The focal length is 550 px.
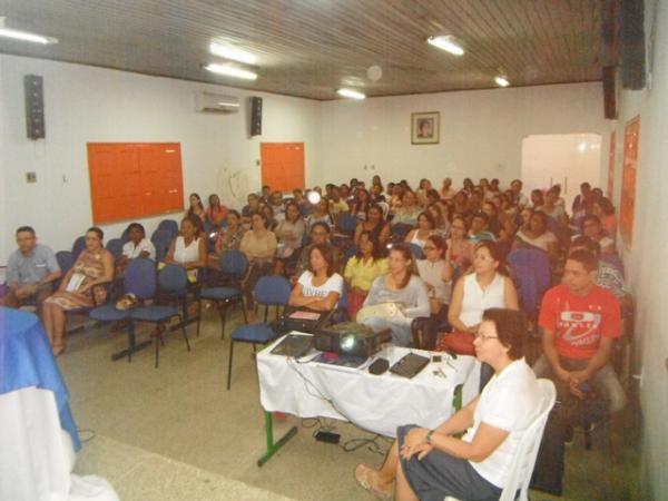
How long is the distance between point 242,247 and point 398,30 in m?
3.33

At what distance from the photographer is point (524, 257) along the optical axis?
5621 mm

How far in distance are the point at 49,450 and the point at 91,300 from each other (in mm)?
3346

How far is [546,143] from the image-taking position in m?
12.6

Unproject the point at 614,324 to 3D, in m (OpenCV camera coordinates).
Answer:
(1.84, 0.49, 3.61)

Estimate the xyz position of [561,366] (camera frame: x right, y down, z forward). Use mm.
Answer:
(1564, 799, 3773)

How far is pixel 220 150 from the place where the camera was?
10680 mm

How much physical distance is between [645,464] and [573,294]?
3.68 ft

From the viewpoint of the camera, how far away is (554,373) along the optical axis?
3.81 m

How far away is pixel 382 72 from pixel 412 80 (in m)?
1.43

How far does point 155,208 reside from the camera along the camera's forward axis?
920cm

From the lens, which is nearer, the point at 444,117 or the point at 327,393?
the point at 327,393

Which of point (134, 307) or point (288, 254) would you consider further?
point (288, 254)

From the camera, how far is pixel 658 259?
3045 millimetres

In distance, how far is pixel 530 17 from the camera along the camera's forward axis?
5.55 m

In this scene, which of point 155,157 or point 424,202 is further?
point 424,202

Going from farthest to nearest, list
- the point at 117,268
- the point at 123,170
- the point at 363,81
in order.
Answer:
the point at 363,81, the point at 123,170, the point at 117,268

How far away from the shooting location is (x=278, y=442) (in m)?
3.78

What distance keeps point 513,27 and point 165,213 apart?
6198 mm

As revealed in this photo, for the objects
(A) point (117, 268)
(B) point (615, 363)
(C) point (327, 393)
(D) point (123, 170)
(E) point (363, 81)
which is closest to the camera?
(C) point (327, 393)

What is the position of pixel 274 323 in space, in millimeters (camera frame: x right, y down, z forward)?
(-506, 619, 4664)

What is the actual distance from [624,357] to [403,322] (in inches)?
65.6

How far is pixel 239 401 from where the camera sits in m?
4.50
